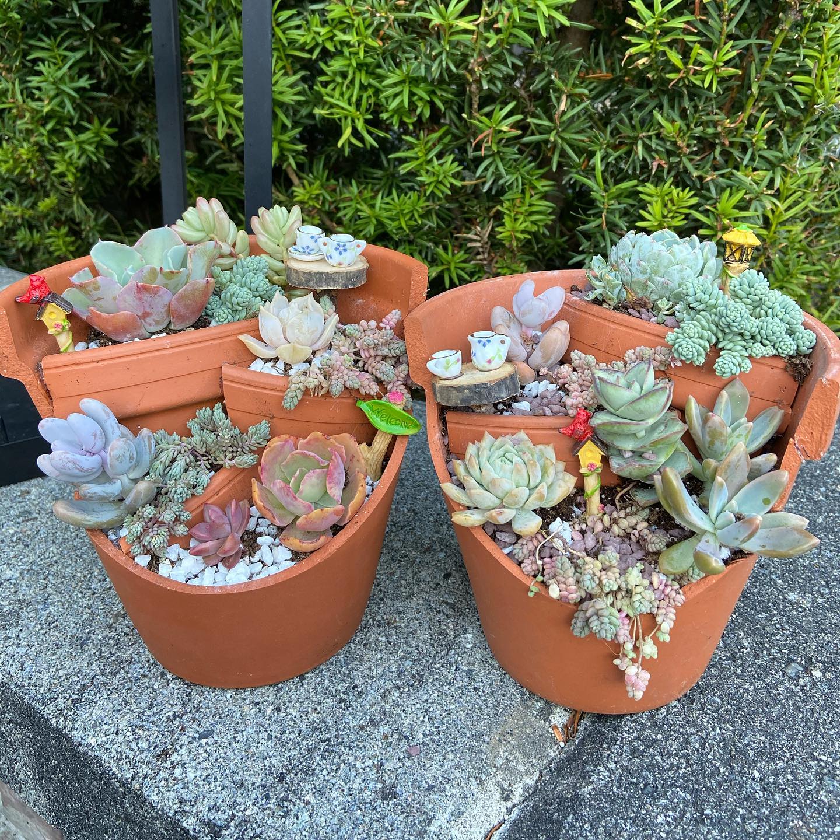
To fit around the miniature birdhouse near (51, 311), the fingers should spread 1.8 cm.
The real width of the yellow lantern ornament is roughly 1.4 cm.
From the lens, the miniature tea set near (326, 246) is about 52.2 cm away.
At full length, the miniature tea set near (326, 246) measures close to 3.6 cm.
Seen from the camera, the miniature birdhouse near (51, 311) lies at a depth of 50.3 cm.
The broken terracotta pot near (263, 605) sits 46.2 cm from the camera.
